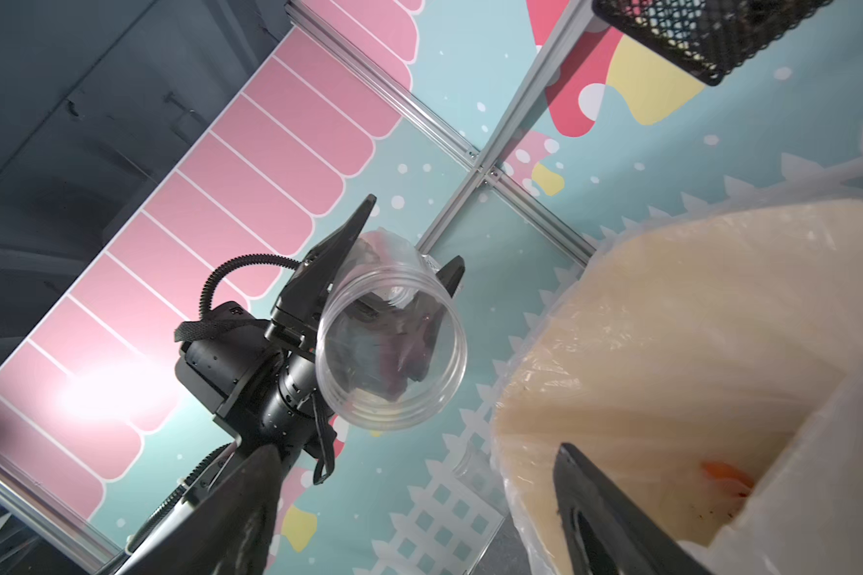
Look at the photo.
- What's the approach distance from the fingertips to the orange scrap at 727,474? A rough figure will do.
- 13cm
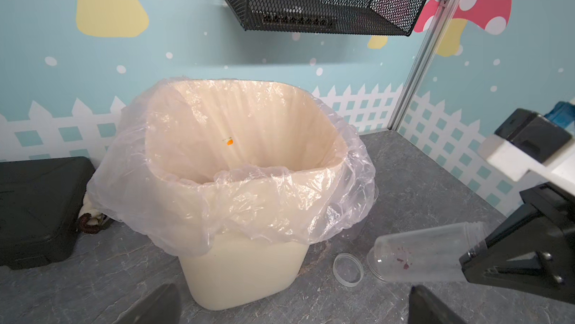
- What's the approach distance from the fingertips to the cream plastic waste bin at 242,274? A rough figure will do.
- 14cm
